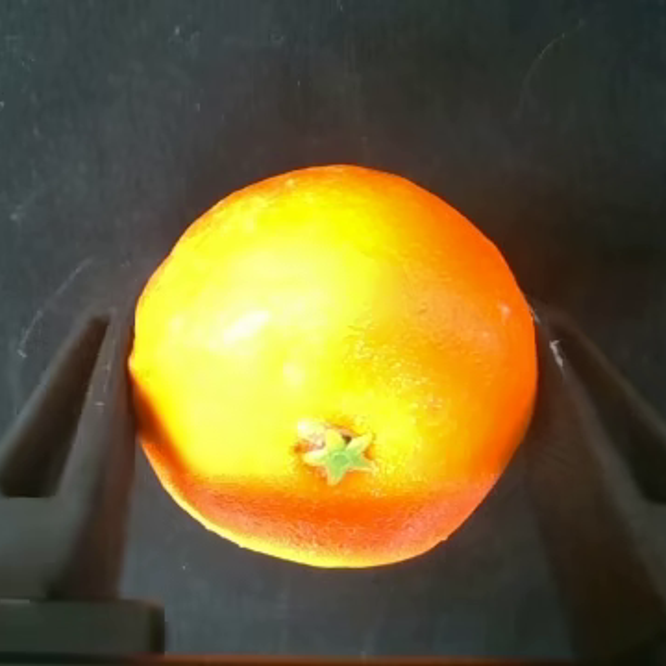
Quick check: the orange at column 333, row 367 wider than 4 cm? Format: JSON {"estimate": true}
